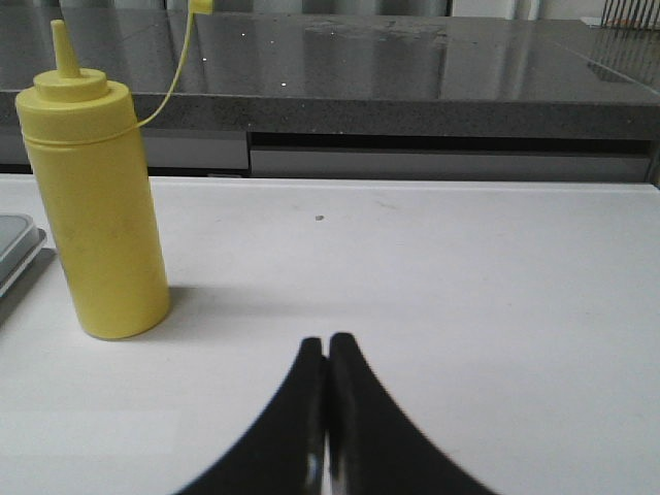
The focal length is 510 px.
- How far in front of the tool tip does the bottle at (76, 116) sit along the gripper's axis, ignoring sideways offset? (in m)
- 0.176 m
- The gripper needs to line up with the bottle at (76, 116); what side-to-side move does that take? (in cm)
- Left by 13.6 cm
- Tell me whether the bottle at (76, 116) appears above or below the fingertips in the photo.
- Above
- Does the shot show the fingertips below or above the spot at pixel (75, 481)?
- Above
